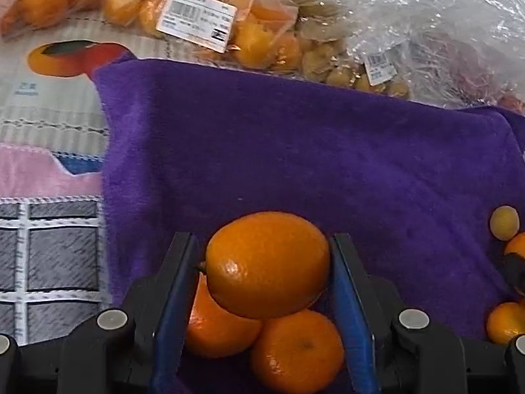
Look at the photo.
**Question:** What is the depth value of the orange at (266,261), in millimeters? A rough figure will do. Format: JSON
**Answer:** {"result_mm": 100}

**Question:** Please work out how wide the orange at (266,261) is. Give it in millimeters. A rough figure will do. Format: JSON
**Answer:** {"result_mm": 34}

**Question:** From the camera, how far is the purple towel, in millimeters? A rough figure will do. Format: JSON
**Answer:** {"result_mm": 231}

